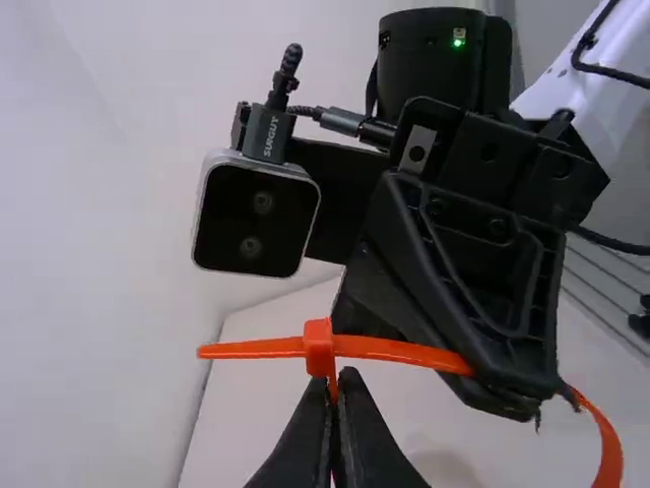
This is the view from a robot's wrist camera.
The distance from the camera to the surface at (370, 257) is 0.134 meters.
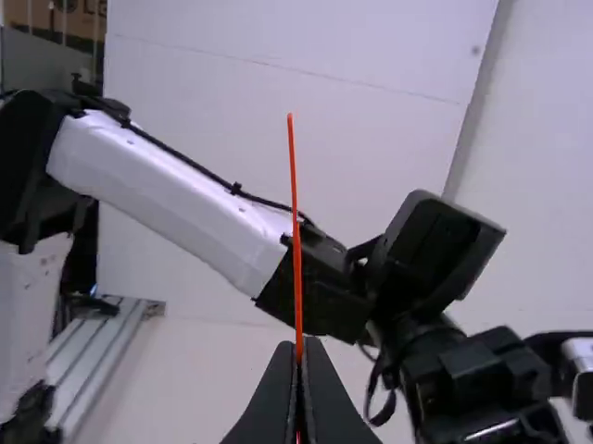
The distance from the camera to the surface at (447, 321) is 0.246 meters.
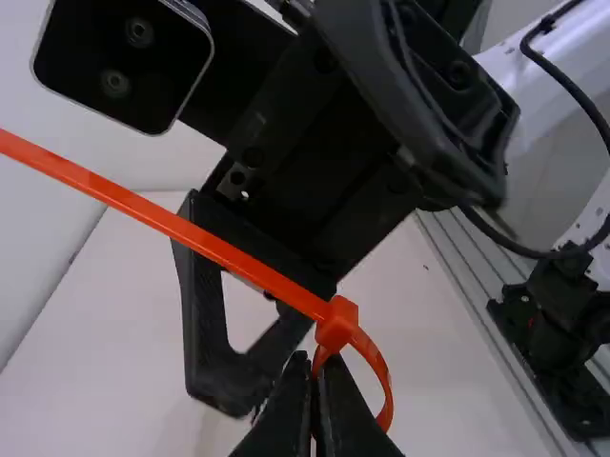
The distance from the camera to the surface at (238, 169) is 0.137 meters.
